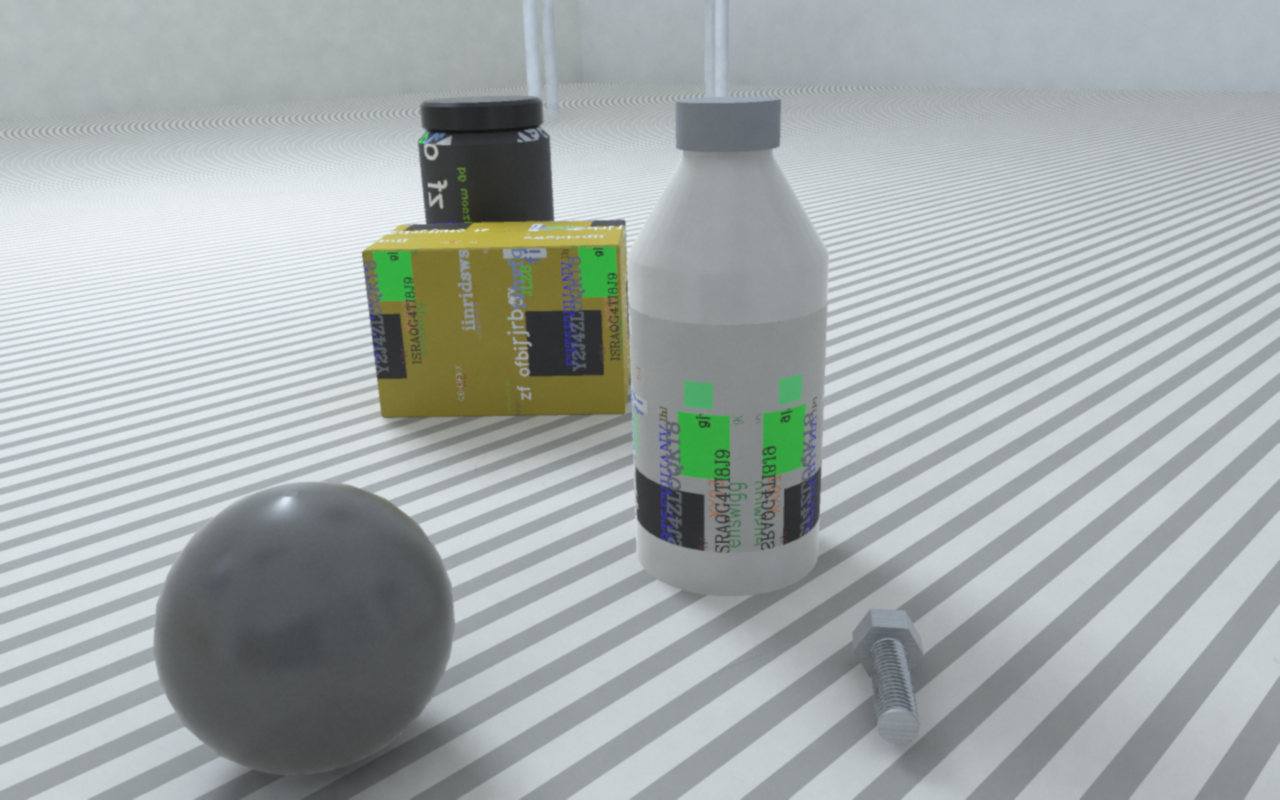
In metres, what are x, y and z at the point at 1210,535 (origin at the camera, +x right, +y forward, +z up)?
(0.190, 0.335, -0.045)

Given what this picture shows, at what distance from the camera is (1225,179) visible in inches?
43.24

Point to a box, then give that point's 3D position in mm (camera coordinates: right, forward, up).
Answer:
(500, 318), at (-62, 444, 36)

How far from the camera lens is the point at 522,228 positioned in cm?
47.6

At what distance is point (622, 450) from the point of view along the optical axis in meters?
0.418

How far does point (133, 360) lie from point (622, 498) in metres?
0.337

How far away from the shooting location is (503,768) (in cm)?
23.7

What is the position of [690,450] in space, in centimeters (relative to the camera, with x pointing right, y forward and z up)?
(1.5, 29.4, -1.5)

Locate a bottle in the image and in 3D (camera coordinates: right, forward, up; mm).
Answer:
[728, 361], at (25, 282, 11)

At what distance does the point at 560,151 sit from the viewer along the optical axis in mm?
1568

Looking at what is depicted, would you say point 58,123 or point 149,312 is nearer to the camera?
point 149,312

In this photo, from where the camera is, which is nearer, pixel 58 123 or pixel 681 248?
pixel 681 248

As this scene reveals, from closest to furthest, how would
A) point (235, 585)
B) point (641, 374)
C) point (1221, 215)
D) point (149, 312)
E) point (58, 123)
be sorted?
point (235, 585) → point (641, 374) → point (149, 312) → point (1221, 215) → point (58, 123)

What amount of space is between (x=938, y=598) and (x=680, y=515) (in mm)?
81

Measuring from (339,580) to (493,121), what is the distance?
0.342 m

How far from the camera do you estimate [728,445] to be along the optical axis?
29.0cm

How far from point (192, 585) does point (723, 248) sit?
6.11 inches

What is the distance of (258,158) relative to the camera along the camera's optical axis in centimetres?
159.0

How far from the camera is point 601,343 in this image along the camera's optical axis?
1.466 ft
